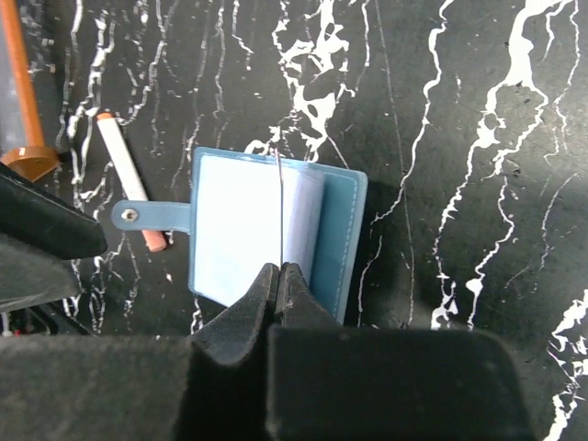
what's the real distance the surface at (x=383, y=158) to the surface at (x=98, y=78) 265 mm
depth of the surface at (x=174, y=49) 286 mm
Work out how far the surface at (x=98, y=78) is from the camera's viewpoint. 339 mm
